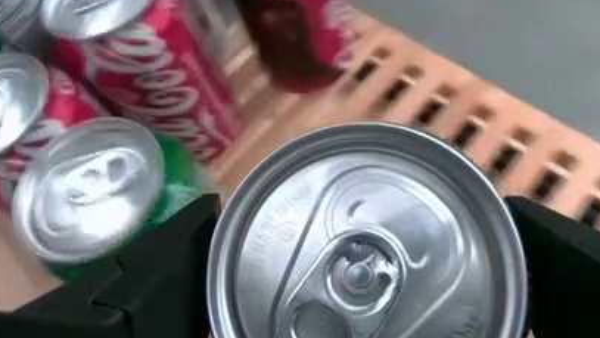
[request] Please report the distance between the lens and point [185, 325]. Tell me briefly.
[reply] 85mm.
[request] I'd like the distance from the camera to point [304, 264]. Tell me briefly.
[reply] The depth is 84mm.
[request] How far does point [8, 56] lie from the point of view of this shot? Tell me briefly.
[reply] Approximately 206mm.
[request] Estimate the distance from the camera to point [563, 276]. Tell me briefly.
[reply] I'd say 81mm.
[request] From point [304, 264], how far is point [556, 278]? Tell me briefly.
[reply] Close to 45mm.
